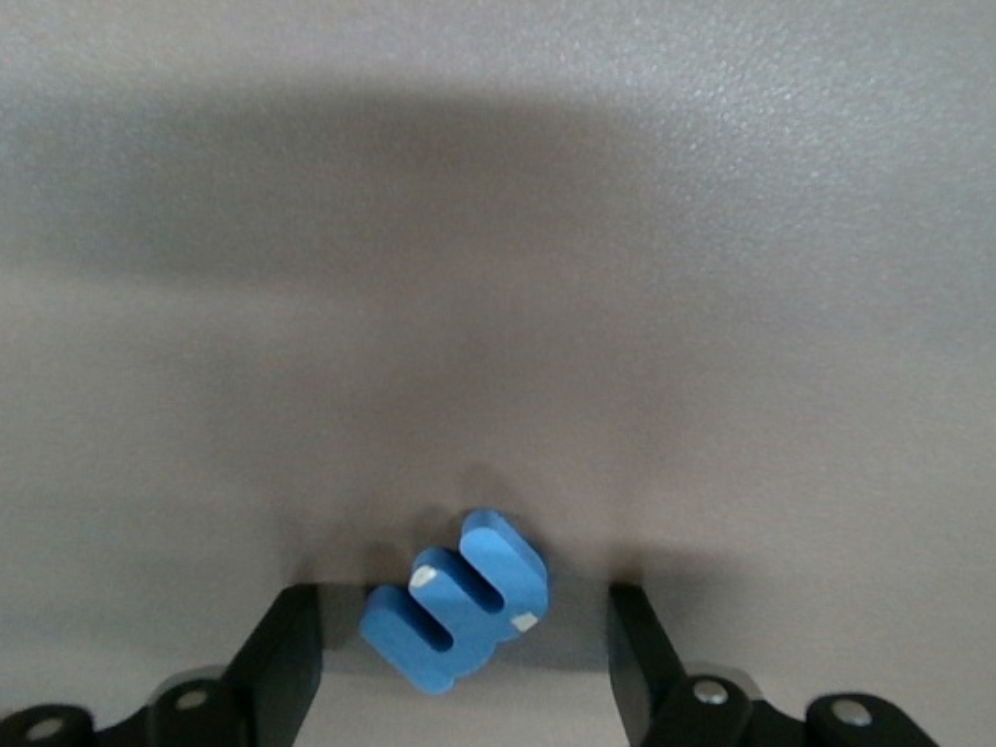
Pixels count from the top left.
**Question:** If I'm looking through this camera, how far away is the blue letter @ (x=455, y=598)? Tell me briefly.
**Answer:** Estimated at 14 centimetres.

**Question:** Let me know whether the blue letter @ (x=455, y=598) exceeds 1 centimetre in width. Return a boolean.
**Answer:** True

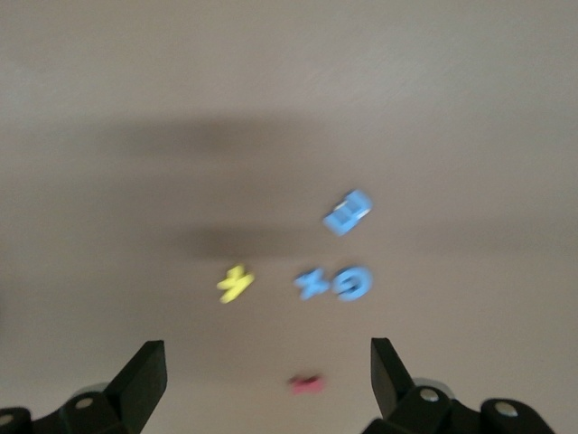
**Question:** If I'm looking through this camera, how far away is the yellow letter @ (x=237, y=283)? Tell me briefly.
**Answer:** Estimated at 33 centimetres.

**Question:** Let me know whether the yellow letter @ (x=237, y=283) exceeds 1 centimetre in width. Return a boolean.
**Answer:** True

